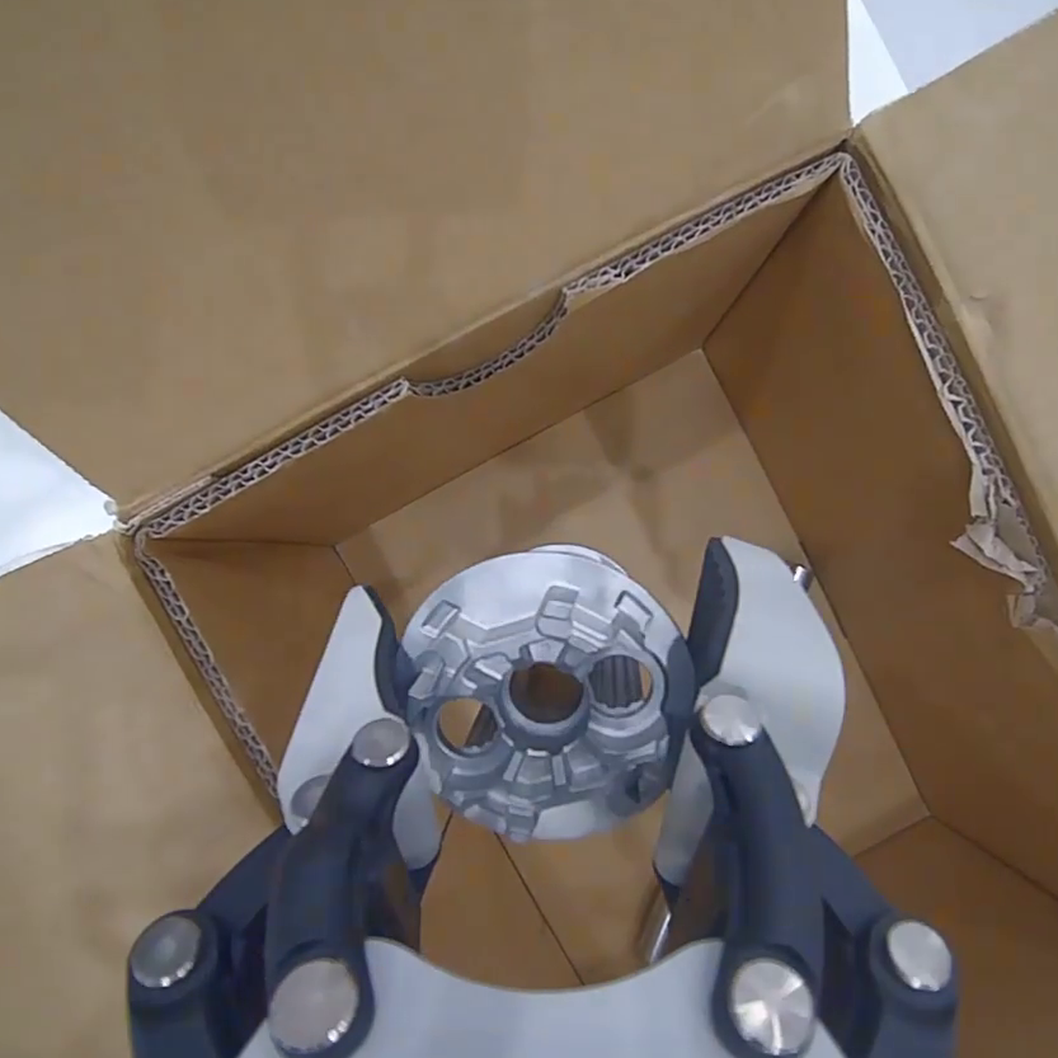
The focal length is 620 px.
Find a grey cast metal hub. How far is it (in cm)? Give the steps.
Position in the image: (569, 762)
Opposite edges: (515, 554), (585, 835)
Size in pixels = √((585 - 515)² + (835 - 554)²) = 290 px
Real size ≈ 5.2 cm
Distance = focal length · real size / size in pixels = 620 · 5.2 / 290 = 11.1 cm
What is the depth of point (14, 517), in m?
0.32
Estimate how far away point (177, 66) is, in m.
0.11
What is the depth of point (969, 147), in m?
0.16
